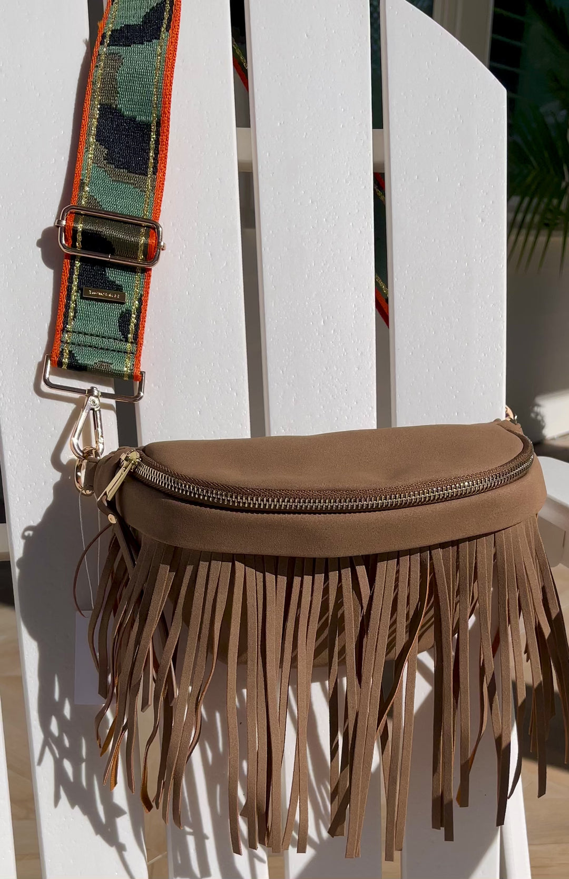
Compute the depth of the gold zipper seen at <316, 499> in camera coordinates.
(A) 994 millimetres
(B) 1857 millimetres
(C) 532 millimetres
C
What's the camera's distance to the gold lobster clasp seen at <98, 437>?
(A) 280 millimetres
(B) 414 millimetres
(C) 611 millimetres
C
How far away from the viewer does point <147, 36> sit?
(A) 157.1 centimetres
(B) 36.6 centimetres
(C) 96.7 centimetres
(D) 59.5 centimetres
D
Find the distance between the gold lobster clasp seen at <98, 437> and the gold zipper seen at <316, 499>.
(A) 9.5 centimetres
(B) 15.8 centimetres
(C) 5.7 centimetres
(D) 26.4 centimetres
B
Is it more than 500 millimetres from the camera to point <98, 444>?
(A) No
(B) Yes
B
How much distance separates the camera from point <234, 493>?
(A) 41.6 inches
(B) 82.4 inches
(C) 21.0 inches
C
